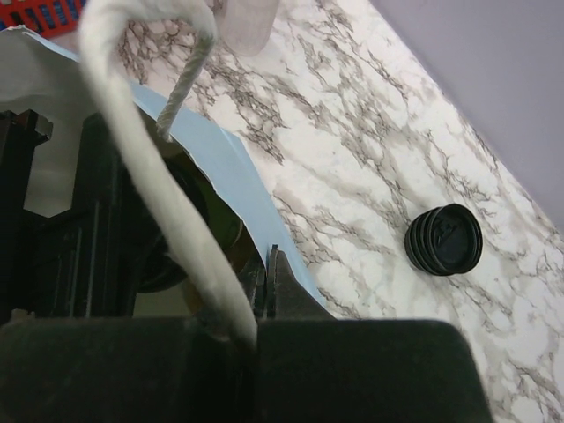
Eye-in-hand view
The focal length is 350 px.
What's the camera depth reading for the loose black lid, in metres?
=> 0.456 meters
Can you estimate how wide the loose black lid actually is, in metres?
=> 0.105 meters
